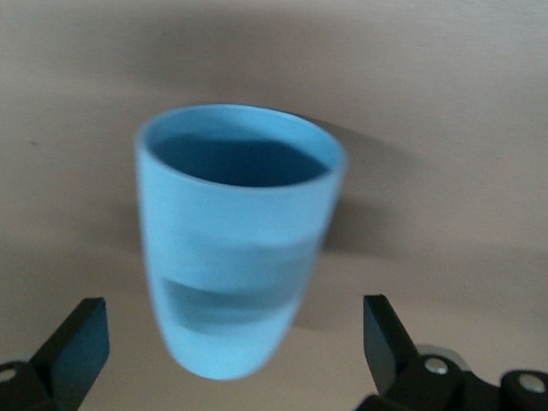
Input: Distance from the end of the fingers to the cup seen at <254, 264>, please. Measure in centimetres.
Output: approx. 1.9 centimetres
